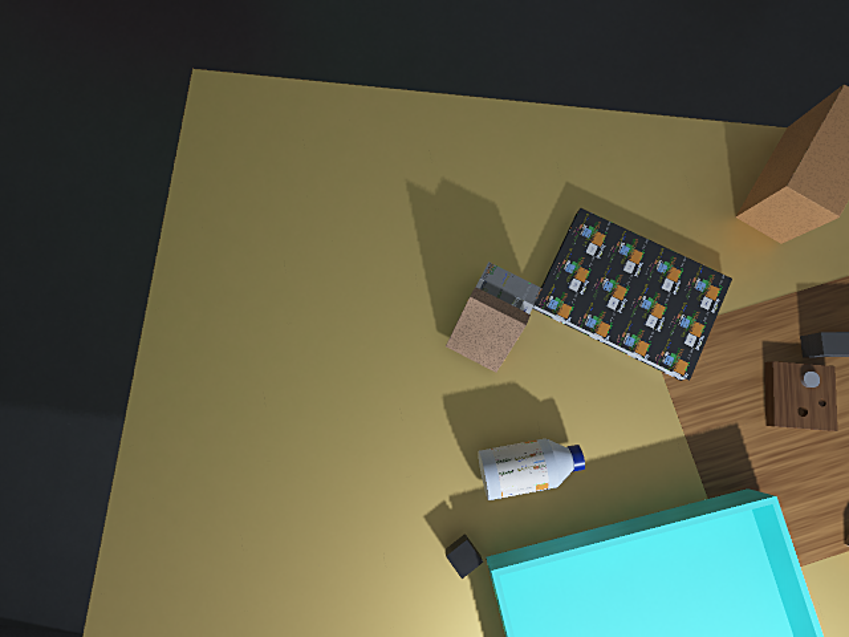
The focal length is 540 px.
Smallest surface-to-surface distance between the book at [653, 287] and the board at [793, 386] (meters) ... 0.086
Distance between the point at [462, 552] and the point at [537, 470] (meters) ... 0.131
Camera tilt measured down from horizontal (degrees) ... 81
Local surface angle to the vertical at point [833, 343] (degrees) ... 90
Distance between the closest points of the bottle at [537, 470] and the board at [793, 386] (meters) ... 0.246
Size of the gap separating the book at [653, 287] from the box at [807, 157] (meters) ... 0.088
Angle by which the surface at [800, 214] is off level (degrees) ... 90
